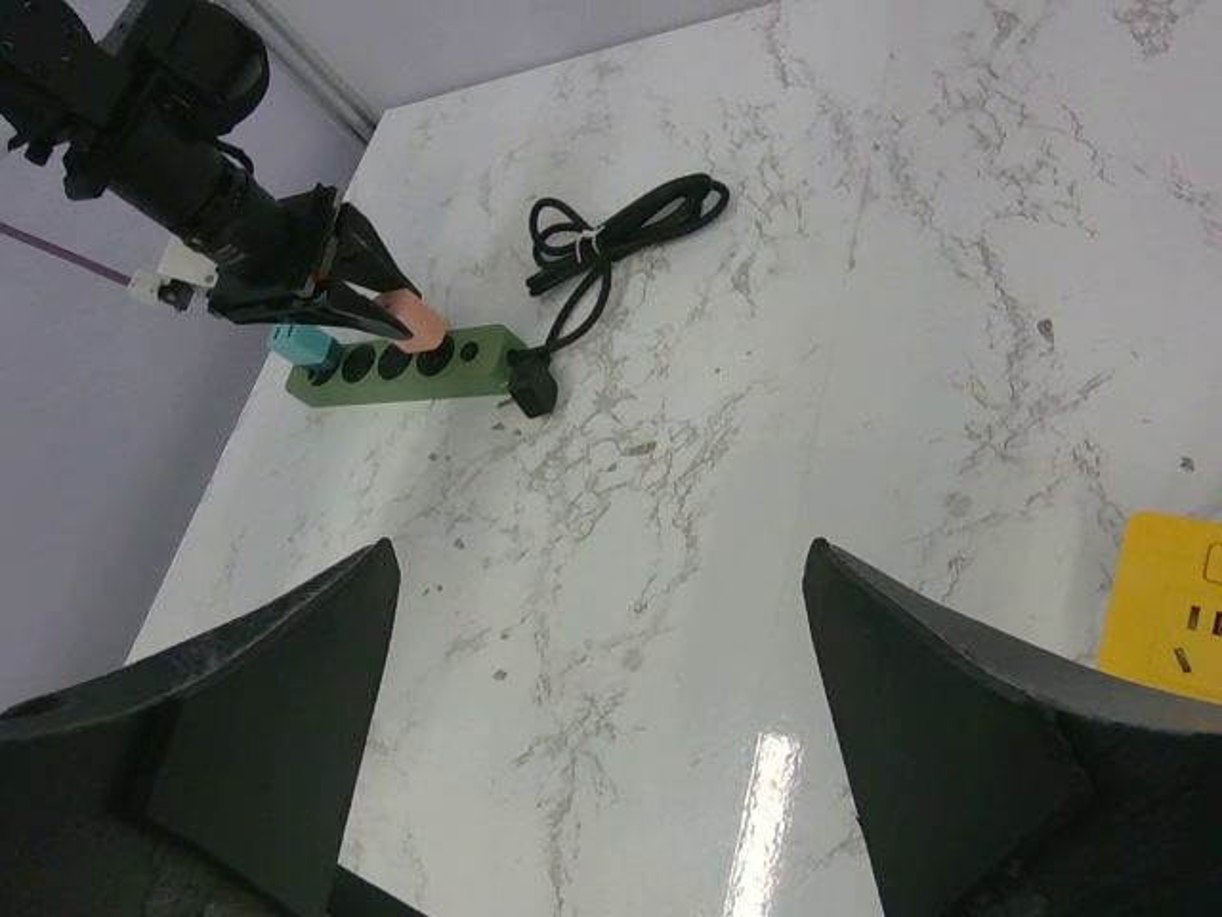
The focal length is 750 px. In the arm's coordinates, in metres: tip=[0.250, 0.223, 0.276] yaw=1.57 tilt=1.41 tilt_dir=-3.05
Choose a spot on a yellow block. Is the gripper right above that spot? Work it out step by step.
Yellow block: pixel (1165, 619)
Going straight down, the gripper lands at: (878, 743)
Error right in the image ≈ 0.113 m
Error up in the image ≈ 0.017 m
Image right, in the arm's axes = (cos(yaw), sin(yaw)) = (cos(1.57), sin(1.57)) = (0.001, 1.000)
Image up, in the arm's axes = (-sin(yaw), cos(yaw)) = (-1.000, 0.001)
Move = error right × image right + error up × image up = 0.113 × (0.001, 1.000) + 0.017 × (-1.000, 0.001) = (-0.017, 0.113) m
New position = tip + move = (0.250, 0.223) + (-0.017, 0.113) = (0.233, 0.336) m
Distance to move = √((-0.017)² + 0.113²) = 0.114 m
Lined up (within 0.02 m)? 0.114 ≥ 0.02, so no
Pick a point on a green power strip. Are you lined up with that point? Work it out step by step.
Green power strip: pixel (468, 367)
Going straight down, the gripper lands at: (878, 743)
Error right in the image ≈ -0.239 m
Error up in the image ≈ 0.278 m
Image right, in the arm's axes = (cos(yaw), sin(yaw)) = (cos(1.57), sin(1.57)) = (0.001, 1.000)
Image up, in the arm's axes = (-sin(yaw), cos(yaw)) = (-1.000, 0.001)
Move = error right × image right + error up × image up = -0.239 × (0.001, 1.000) + 0.278 × (-1.000, 0.001) = (-0.278, -0.239) m
New position = tip + move = (0.250, 0.223) + (-0.278, -0.239) = (-0.028, -0.016) m
Distance to move = √((-0.278)² + (-0.239)²) = 0.367 m
Lined up (within 0.02 m)? 0.367 ≥ 0.02, so no
